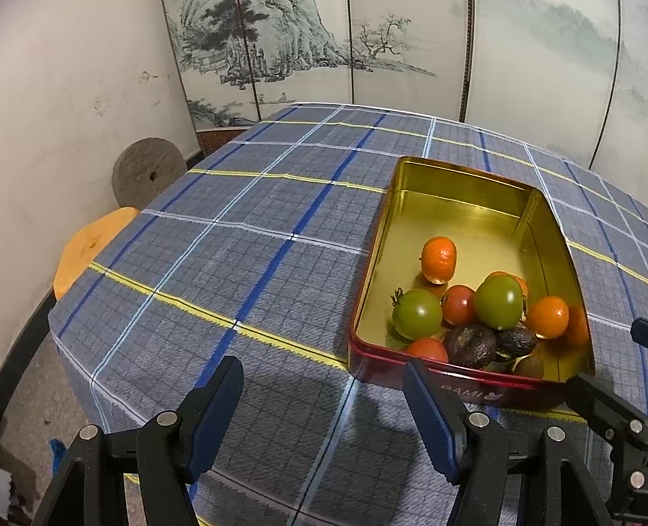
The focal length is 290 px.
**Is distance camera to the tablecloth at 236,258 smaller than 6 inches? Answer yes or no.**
no

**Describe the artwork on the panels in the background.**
The panels show an ink-style landscape with mountains and trees.

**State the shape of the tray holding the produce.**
Rectangular with rounded corners

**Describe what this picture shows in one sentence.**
Black robot grippers reach toward a table with a blue checked cloth, on which a gold-lined, dark red tray holds small fruits and vegetables, with a painted folding screen behind.

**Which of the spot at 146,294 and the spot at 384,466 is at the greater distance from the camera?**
spot at 146,294

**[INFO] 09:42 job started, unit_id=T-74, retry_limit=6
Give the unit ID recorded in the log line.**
T-74

